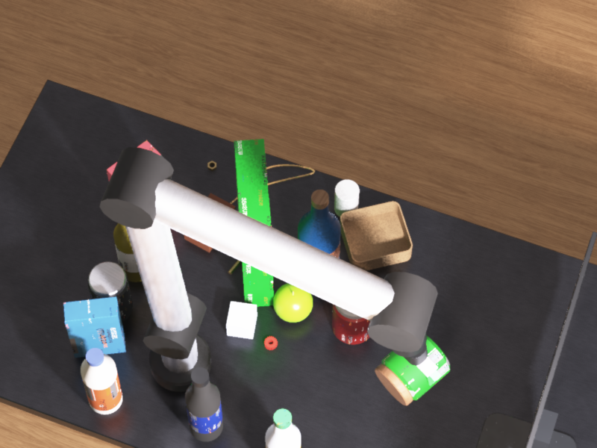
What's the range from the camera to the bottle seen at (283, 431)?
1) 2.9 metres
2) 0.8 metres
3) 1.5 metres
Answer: 1)
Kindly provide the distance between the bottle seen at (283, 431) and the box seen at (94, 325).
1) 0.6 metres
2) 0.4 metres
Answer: 2)
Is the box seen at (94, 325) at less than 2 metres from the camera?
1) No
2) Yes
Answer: 1)
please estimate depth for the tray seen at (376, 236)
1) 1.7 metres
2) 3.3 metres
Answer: 2)
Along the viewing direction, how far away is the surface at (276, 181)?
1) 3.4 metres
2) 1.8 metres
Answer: 1)
